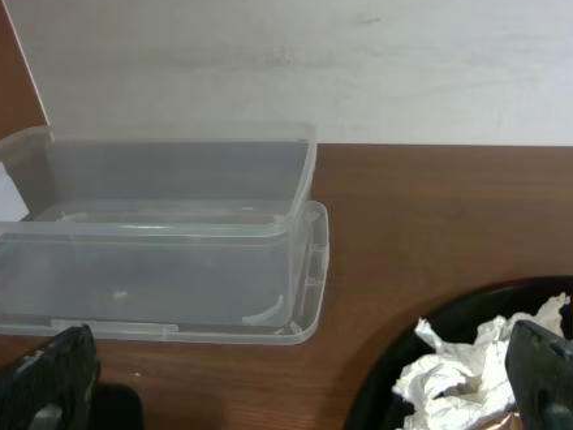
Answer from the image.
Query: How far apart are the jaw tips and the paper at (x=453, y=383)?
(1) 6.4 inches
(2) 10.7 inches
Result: 1
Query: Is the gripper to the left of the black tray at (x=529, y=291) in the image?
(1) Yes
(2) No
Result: 1
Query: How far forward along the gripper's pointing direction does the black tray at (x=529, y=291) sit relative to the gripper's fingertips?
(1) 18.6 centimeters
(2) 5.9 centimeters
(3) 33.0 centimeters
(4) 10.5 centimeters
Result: 1
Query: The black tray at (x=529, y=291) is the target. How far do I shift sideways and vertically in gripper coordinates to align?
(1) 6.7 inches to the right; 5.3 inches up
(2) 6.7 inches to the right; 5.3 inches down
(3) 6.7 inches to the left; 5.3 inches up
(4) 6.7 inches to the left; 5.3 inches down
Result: 2
